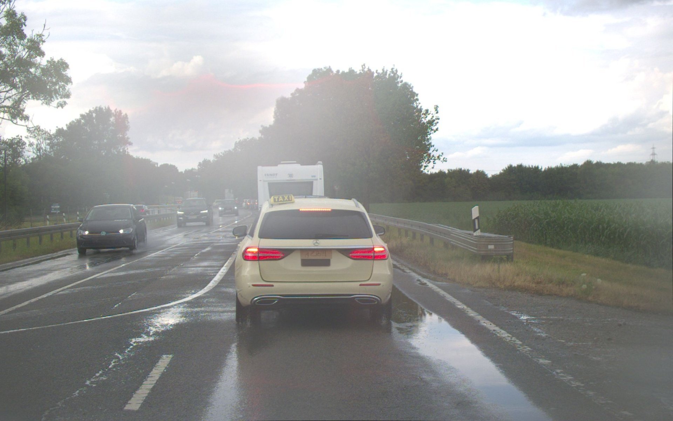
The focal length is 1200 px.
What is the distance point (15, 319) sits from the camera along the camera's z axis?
15.4 metres

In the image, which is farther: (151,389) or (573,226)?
(573,226)

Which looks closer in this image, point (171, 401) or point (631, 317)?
point (171, 401)

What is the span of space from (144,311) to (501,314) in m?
4.76

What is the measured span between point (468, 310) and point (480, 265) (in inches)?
261

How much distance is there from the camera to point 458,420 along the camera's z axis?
819 cm

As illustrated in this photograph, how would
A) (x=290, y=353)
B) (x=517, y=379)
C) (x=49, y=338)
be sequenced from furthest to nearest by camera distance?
(x=49, y=338) > (x=290, y=353) > (x=517, y=379)

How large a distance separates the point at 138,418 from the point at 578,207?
4293 cm

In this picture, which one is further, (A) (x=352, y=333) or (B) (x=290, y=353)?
(A) (x=352, y=333)

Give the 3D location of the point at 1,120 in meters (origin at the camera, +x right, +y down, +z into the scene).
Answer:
(-13.58, -3.48, 48.98)

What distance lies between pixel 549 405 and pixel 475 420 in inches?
30.8

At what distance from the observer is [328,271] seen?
1311 cm

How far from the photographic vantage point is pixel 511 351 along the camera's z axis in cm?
1178

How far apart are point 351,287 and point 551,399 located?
172 inches

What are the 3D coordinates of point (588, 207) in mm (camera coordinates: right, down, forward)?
(10180, 45, 48083)

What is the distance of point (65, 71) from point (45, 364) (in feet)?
132

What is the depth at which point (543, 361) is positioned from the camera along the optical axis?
10.9 metres

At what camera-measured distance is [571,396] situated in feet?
29.5

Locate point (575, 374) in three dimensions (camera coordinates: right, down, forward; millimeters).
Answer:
(2040, 1414, 10177)

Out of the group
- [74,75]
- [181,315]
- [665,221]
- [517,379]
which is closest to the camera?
[517,379]

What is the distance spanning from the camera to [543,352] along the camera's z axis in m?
11.4

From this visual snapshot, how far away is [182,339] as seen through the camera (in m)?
12.7

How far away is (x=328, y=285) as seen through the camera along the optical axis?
13.1 m
